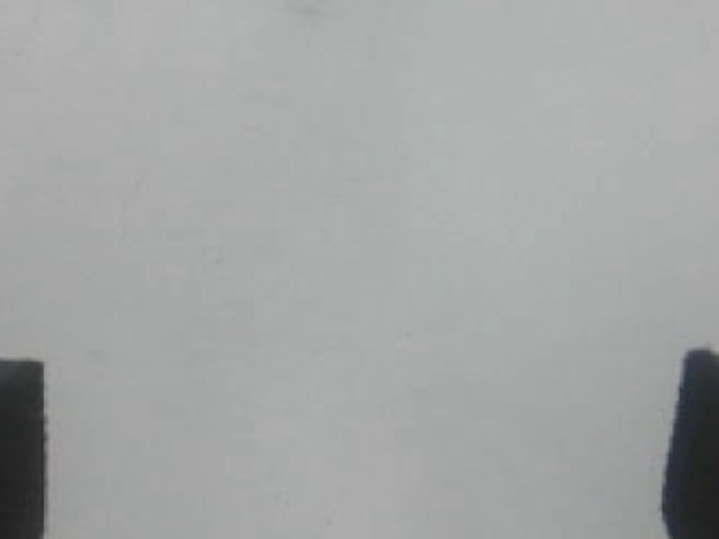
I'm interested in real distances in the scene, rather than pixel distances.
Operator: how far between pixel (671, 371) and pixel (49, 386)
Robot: 22.1 cm
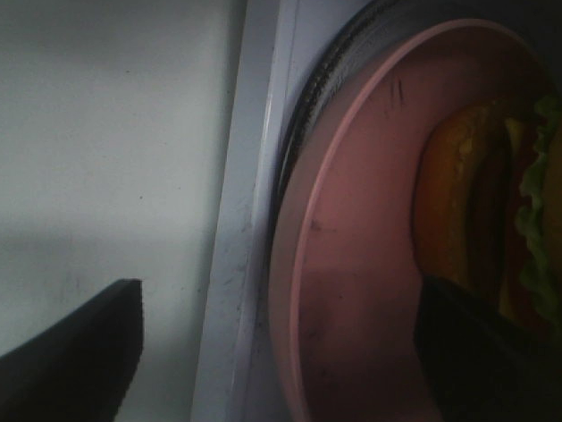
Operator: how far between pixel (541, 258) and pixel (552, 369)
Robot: 9.5 cm
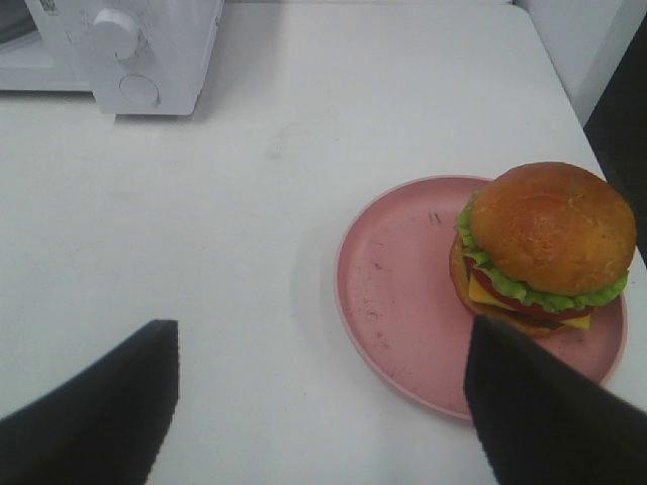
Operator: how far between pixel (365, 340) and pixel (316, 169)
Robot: 18.3 cm
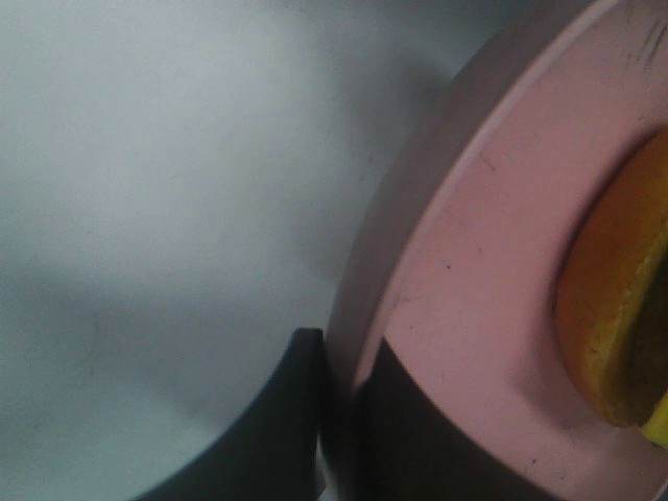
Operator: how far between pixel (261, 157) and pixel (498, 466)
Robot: 17.6 cm
